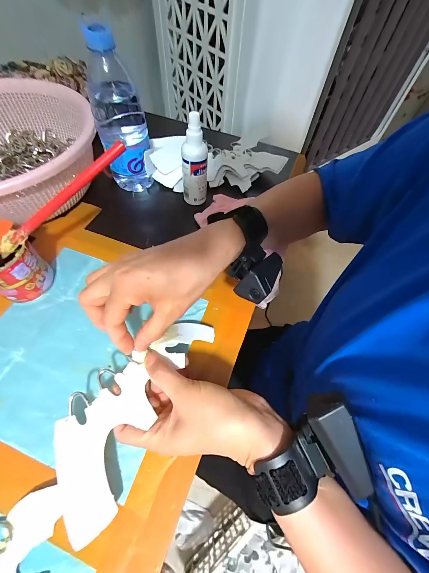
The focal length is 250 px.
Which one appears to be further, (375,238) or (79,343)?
(79,343)

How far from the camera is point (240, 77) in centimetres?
55.1

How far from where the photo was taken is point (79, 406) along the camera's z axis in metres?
0.222

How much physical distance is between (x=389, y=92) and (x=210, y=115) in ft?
1.722

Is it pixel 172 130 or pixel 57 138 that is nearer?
pixel 57 138

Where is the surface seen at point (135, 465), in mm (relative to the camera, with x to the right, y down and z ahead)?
(-76, 171, 235)

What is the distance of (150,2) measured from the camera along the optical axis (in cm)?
64.8

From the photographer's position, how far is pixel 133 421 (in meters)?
0.220

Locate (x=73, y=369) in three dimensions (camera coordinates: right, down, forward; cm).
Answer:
(-15.9, 9.4, 27.8)

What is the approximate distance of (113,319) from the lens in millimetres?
211

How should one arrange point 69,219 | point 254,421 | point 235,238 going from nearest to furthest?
point 254,421, point 235,238, point 69,219

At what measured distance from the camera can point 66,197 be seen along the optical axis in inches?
10.75

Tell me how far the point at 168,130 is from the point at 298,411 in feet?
2.103

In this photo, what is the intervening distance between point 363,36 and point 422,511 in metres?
0.778

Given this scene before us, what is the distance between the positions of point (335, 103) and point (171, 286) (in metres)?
0.722

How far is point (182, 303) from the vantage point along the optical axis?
0.694ft

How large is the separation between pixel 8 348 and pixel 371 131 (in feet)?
3.666

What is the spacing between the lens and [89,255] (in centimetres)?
35.2

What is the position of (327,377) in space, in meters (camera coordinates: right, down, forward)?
(0.109, 0.088, 0.236)

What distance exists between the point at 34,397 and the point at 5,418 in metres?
0.029

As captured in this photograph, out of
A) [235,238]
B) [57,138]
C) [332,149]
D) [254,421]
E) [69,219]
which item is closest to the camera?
[254,421]

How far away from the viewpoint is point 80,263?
346 millimetres

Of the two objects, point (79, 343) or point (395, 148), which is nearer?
point (395, 148)
